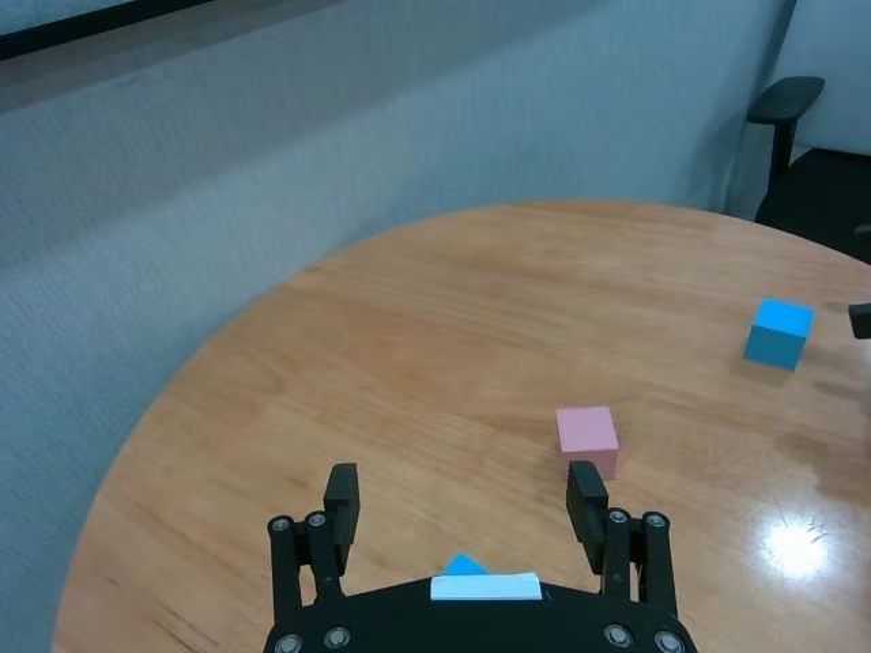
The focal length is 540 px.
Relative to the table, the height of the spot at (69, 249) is 11.6 centimetres.
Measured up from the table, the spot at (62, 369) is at 3.6 centimetres.
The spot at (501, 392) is 0.0 centimetres above the table.
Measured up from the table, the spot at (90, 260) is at 10.3 centimetres.
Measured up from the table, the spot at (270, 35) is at 20.2 centimetres.
